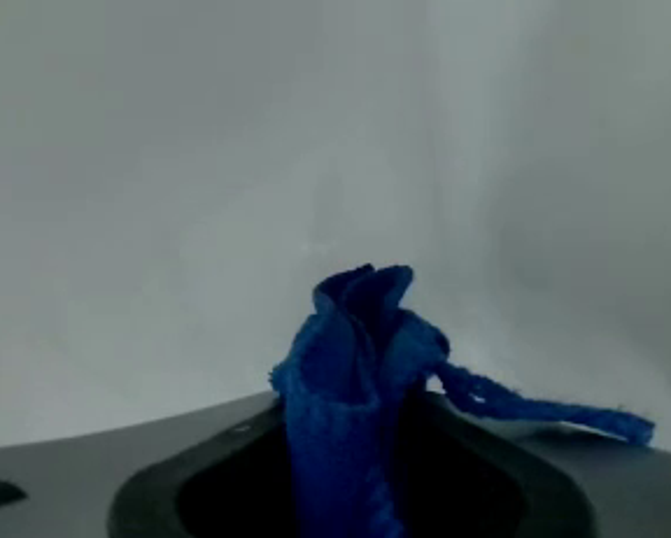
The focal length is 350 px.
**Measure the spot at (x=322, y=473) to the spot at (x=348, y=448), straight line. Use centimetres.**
Approximately 1.0 cm.

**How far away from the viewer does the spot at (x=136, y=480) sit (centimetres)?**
It's roughly 5.8 cm from the lens.

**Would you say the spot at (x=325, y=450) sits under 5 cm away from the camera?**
no

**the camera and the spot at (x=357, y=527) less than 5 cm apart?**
no

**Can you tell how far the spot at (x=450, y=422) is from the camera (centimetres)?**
Roughly 8.1 cm from the viewpoint.

